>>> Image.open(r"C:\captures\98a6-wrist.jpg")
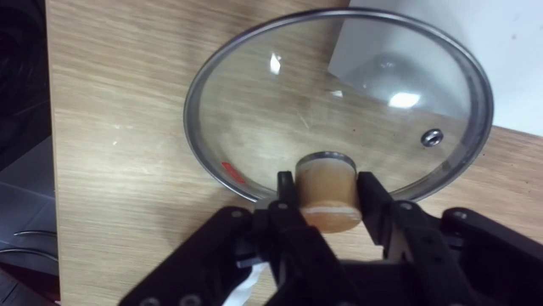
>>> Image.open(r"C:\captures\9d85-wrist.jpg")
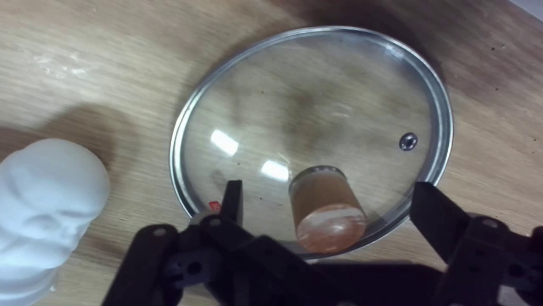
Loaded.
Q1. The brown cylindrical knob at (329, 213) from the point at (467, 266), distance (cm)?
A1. Looks like 8.6 cm.

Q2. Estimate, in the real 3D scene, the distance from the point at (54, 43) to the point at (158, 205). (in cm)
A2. Approximately 11.7 cm.

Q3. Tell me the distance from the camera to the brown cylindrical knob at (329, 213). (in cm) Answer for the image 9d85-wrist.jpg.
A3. I'd say 16.9 cm.

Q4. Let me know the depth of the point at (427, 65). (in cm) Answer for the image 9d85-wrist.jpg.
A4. It's roughly 17.8 cm from the lens.

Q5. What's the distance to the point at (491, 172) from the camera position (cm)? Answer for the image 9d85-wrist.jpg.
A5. It's about 23.6 cm away.

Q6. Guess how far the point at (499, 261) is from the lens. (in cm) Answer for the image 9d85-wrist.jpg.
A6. I'd estimate 8.9 cm.

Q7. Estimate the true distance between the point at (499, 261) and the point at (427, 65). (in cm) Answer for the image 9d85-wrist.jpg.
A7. Straight line: 12.3 cm.

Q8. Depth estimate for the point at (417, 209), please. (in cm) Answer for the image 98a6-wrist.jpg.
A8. Depth: 12.6 cm.

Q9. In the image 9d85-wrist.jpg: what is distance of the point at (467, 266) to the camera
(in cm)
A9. Roughly 8.6 cm from the viewpoint.

